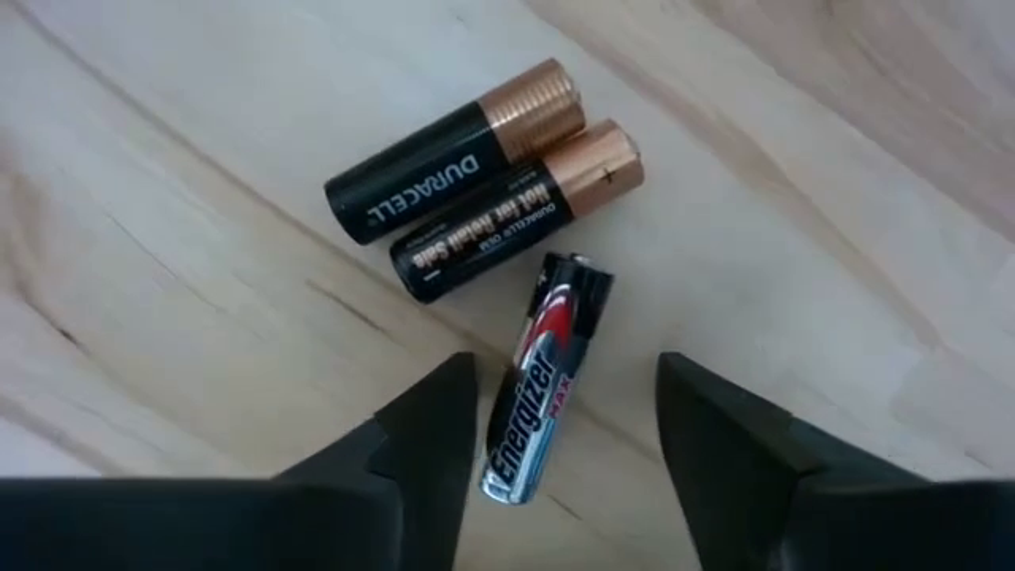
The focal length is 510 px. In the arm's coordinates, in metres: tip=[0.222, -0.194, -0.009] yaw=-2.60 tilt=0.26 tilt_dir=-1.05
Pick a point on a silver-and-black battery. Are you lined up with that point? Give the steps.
Silver-and-black battery: pixel (540, 389)
Going straight down, the gripper lands at: (565, 374)
Error right in the picture: about -0.006 m
Error up in the picture: about 0.001 m
Picture right, in the arm's axes = (cos(yaw), sin(yaw)) = (cos(-2.60), sin(-2.60)) = (-0.857, -0.516)
Picture up, in the arm's axes = (-sin(yaw), cos(yaw)) = (0.516, -0.857)
Move = error right * picture right + error up * picture up = -0.006 * (-0.857, -0.516) + 0.001 * (0.516, -0.857) = (0.006, 0.002) m
New position = tip + move = (0.222, -0.194) + (0.006, 0.002) = (0.228, -0.192) m
Length of the move = sqrt(0.006^2 + 0.002^2) = 0.006 m
Lined up (within 0.02 m)? 0.006 < 0.02, so yes
